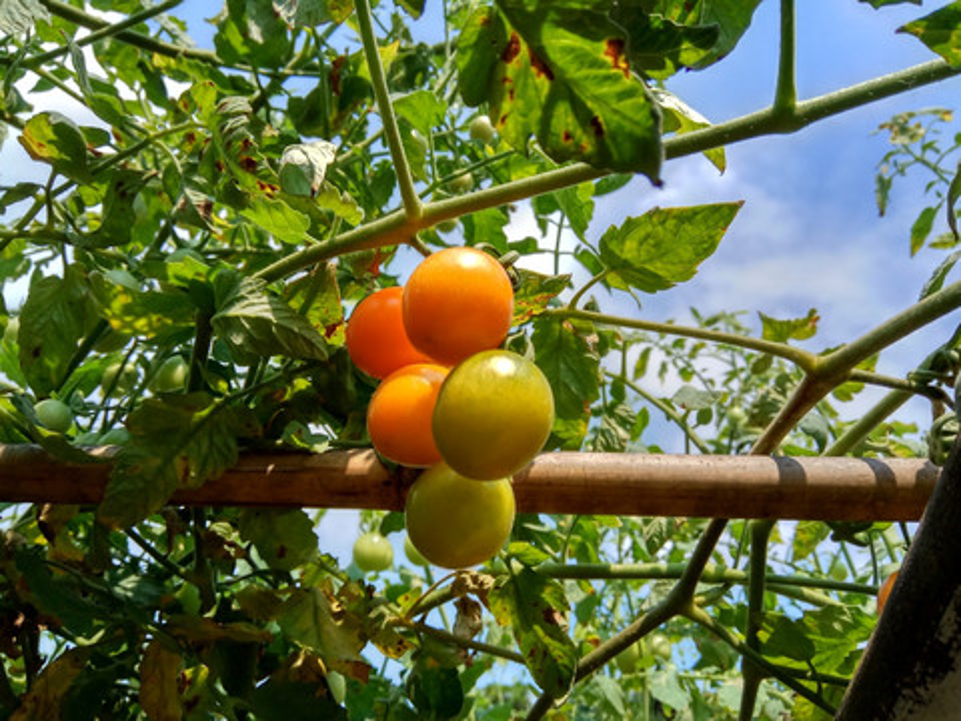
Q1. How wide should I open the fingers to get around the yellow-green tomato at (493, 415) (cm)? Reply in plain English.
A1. 3.1 centimeters

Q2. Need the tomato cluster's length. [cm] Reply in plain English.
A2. 7.7 centimeters or so.

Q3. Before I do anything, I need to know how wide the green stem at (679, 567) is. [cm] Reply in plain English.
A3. Something like 0.4 centimeters.

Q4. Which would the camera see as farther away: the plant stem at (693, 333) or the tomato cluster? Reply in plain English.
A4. It would be the plant stem.

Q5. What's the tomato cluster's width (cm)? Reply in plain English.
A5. I'd say 4.5 centimeters.

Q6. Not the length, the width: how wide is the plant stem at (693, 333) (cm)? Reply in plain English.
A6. That'd be about 0.3 centimeters.

